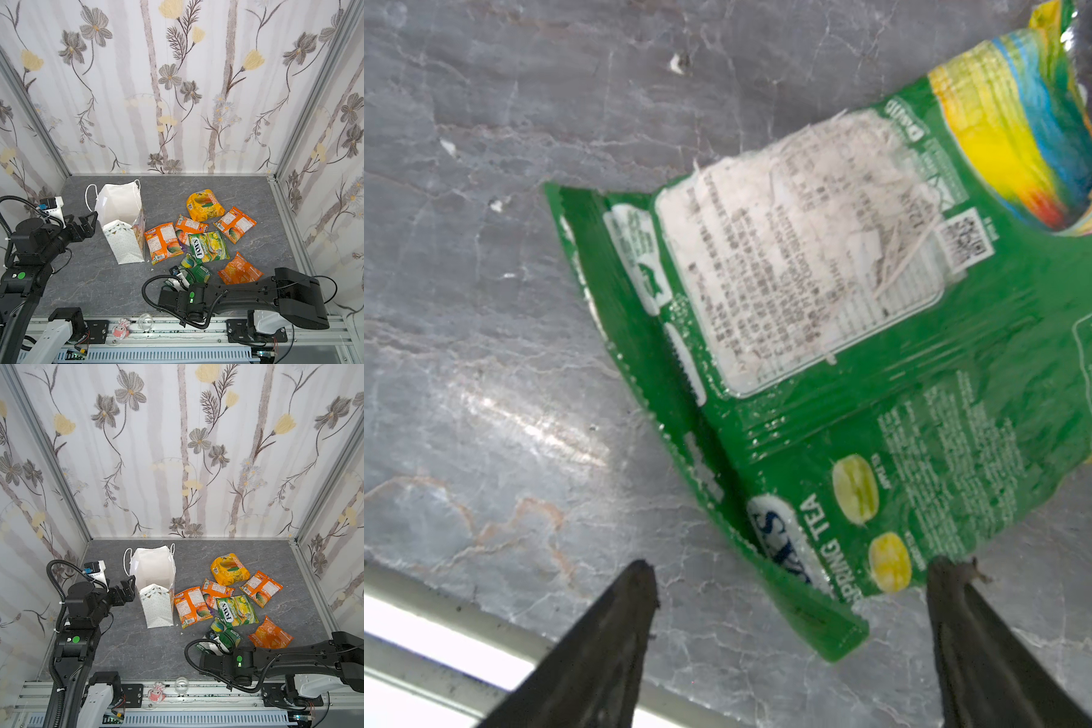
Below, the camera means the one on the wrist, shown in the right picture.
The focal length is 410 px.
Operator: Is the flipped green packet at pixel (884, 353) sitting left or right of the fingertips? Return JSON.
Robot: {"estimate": "right"}
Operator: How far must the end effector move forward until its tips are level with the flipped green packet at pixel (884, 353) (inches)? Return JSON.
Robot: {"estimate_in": 1.2}
